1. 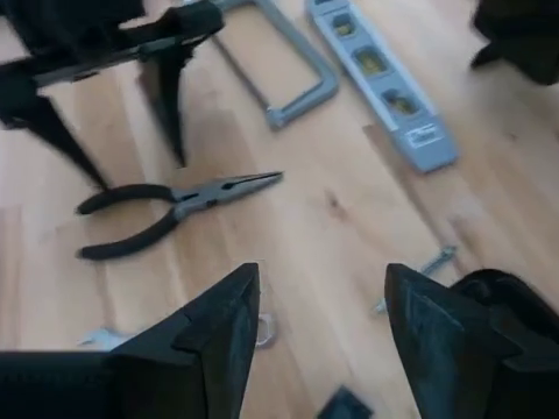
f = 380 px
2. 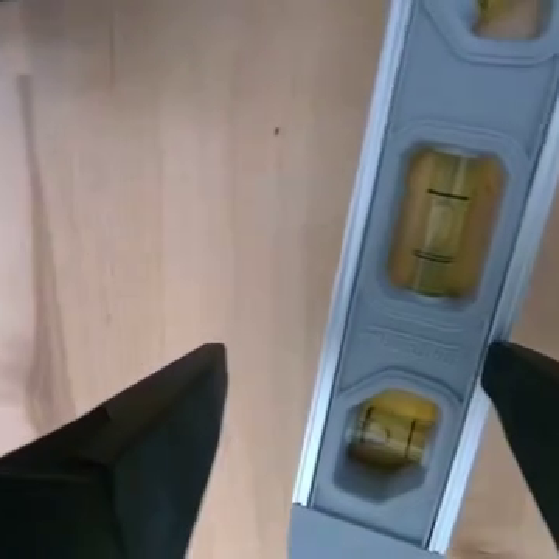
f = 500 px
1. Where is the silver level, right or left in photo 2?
right
